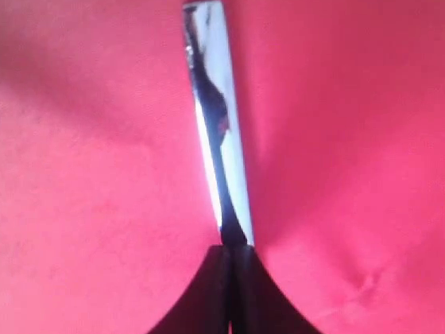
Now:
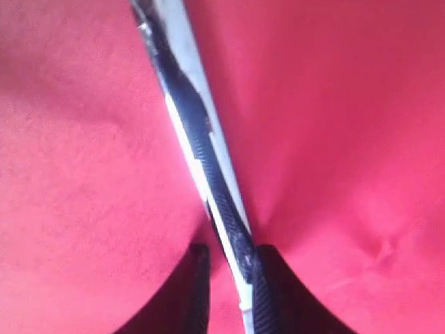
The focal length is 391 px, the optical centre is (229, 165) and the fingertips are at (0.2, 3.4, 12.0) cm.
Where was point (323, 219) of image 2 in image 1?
[314, 247]
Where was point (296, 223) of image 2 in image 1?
[290, 247]
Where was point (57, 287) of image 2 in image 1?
[67, 296]
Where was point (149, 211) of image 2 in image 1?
[164, 229]
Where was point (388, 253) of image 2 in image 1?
[371, 286]
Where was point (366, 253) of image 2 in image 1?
[350, 284]
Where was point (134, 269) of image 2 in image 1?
[141, 284]
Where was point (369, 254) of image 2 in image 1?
[352, 285]
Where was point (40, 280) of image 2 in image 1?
[53, 289]
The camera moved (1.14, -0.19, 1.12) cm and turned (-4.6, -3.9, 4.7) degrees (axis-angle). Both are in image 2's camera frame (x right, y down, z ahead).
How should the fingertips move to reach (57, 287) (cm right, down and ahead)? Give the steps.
Match in image 1: (67, 296)
Lens distortion: small
Corrected for the turn = (67, 296) rotated by (4.6, 3.9, -4.7) degrees = (110, 270)
Disparity in x = 110 - 57 = 53 px
Pixels from centre = 110 - 229 = -119 px
Depth = (focal length * move right - pixels from centre * move ahead) / disparity = (391 * 1.14 - (-119) * 1.12) / 53 = (445.74 - (-133.28)) / 53 = 579.02 / 53 = 10.9 cm
Right of the camera = (x - centre x) * depth / focal length = (57 - 229) * 10.9 / 391 = -4.8 cm
Down from the camera = (y - centre y) * depth / focal length = (287 - 165) * 10.9 / 391 = 3.4 cm
From the fingertips = (right, down, depth) - fingertips = (-4.8, 3.4, 10.9) - (0.2, 3.4, 12.0) = (-5.0, 0.0, -1.1) cm
Would closing now pinch that exact spot? maybe
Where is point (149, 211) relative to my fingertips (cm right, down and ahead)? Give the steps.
Match in image 1: (164, 229)
Lens distortion: small
Corrected for the turn = (164, 229) rotated by (4.6, 3.9, -4.7) degrees = (196, 201)
Disparity in x = 196 - 149 = 47 px
Pixels from centre = 196 - 229 = -33 px
Depth = (focal length * move right - pixels from centre * move ahead) / disparity = (391 * 1.14 - (-33) * 1.12) / 47 = (445.74 - (-36.96)) / 47 = 482.7 / 47 = 10.3 cm
Right of the camera = (x - centre x) * depth / focal length = (149 - 229) * 10.3 / 391 = -2.1 cm
Down from the camera = (y - centre y) * depth / focal length = (211 - 165) * 10.3 / 391 = 1.2 cm
From the fingertips = (right, down, depth) - fingertips = (-2.1, 1.2, 10.3) - (0.2, 3.4, 12.0) = (-2.3, -2.2, -1.7) cm
Would closing now pinch that exact spot? no
